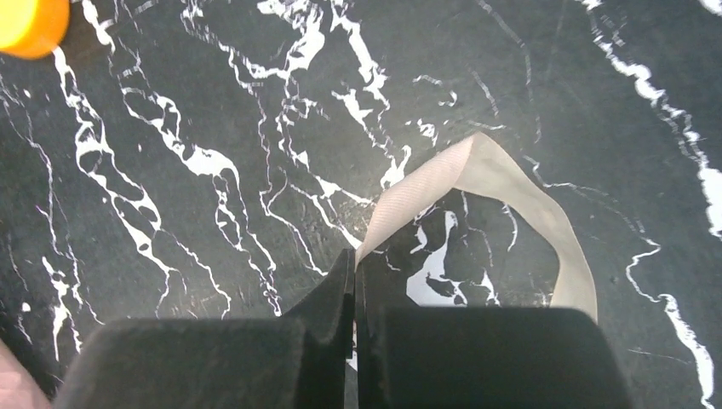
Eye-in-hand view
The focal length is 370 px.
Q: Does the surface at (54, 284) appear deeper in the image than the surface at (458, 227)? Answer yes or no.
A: Yes.
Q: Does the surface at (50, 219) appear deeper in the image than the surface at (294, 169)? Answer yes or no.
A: Yes.
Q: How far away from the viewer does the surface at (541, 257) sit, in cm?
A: Estimated at 17.0 centimeters.
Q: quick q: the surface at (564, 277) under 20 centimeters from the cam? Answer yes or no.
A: Yes.
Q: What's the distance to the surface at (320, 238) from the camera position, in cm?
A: Estimated at 19.1 centimeters.
